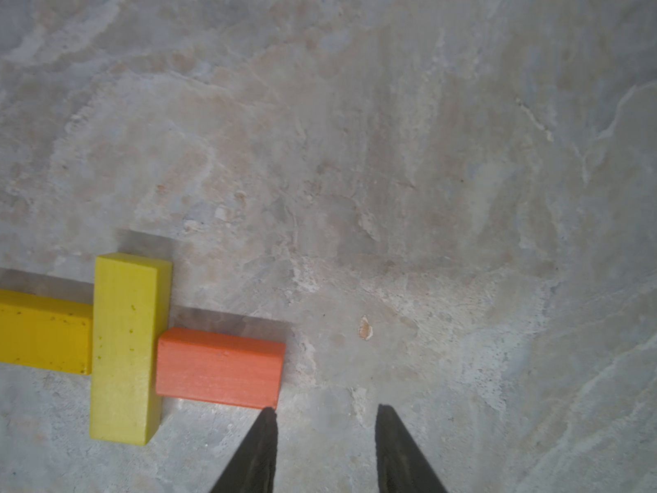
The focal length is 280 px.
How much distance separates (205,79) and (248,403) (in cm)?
14.9

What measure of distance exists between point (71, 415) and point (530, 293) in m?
0.264

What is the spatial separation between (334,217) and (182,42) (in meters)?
0.104

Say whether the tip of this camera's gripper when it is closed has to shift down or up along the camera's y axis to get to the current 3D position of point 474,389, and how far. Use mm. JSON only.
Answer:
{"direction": "down", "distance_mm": 21}

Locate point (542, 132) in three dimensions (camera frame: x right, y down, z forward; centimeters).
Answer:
(10.7, -5.3, 14.2)

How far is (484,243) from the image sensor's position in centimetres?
14.6

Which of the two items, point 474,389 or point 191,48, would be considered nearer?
point 191,48

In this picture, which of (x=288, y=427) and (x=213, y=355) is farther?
(x=288, y=427)

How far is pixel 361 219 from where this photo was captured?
0.471 ft

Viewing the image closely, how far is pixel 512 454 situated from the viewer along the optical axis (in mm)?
159

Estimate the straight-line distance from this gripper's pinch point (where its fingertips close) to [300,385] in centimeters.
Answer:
6.4

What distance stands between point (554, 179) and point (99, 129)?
0.750 ft

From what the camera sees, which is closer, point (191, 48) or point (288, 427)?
point (191, 48)

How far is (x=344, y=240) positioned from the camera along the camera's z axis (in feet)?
0.474

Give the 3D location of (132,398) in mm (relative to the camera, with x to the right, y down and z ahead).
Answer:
(-100, 72, 136)

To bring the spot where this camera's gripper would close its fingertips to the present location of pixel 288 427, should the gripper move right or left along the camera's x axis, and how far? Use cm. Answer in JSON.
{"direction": "left", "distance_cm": 2.3}

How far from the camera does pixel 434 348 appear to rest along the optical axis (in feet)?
0.496

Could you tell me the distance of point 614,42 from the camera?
139 millimetres

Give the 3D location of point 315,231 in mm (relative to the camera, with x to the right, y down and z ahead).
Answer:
(-7, -6, 144)

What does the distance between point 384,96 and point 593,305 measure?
15.5 cm

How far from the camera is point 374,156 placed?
0.141m

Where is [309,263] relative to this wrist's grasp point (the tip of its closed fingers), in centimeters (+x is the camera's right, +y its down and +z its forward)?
(-1.0, -4.6, 5.3)

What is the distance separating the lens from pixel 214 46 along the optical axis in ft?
0.440

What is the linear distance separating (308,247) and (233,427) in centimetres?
10.6

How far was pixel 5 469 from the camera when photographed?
0.498 feet
